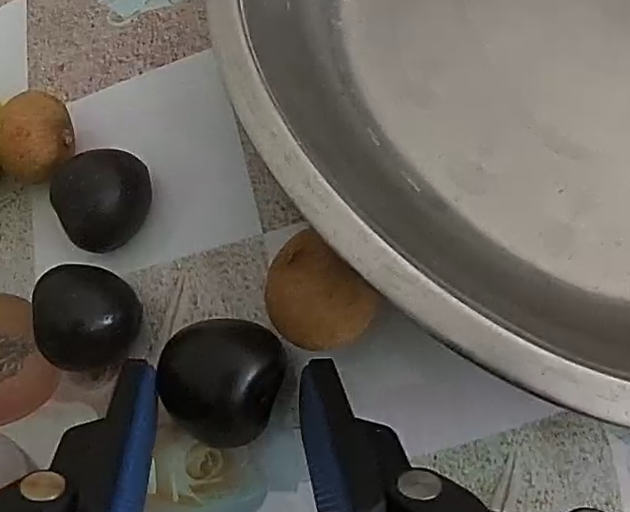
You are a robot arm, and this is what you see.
Q: Please tell me the depth of the empty steel plate located at (587, 68) as seen from the camera. In cm, please.
A: 14.1 cm
Q: Please tell me the depth of the dark plum located at (223, 380) as seen from the camera. In cm, please.
A: 11.4 cm
Q: Please tell me the depth of the point at (285, 122) as seen from the camera. In cm, please.
A: 11.4 cm
Q: Please tell me the depth of the point at (626, 326) as seen from the camera. In cm, please.
A: 11.5 cm
Q: Please tell me the depth of the point at (461, 155) as seen from the camera. In cm, please.
A: 13.8 cm
Q: Please tell me the depth of the point at (565, 90) as seen from the camera. In cm, please.
A: 14.0 cm
Q: Depth estimate for the point at (357, 481), please. In cm, please.
A: 8.3 cm
Q: is the point at (399, 418) further away than 20 cm from cam
A: No
